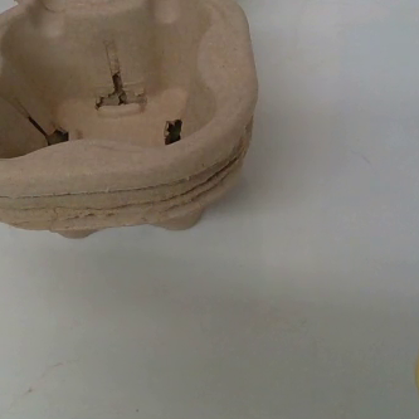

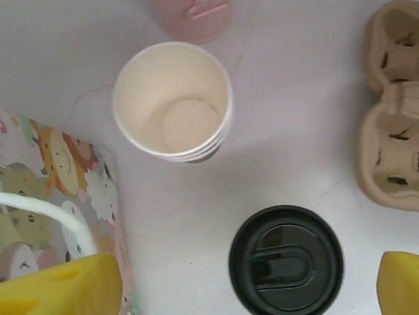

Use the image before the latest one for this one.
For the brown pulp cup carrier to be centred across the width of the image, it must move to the right.
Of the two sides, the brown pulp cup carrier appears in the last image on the right.
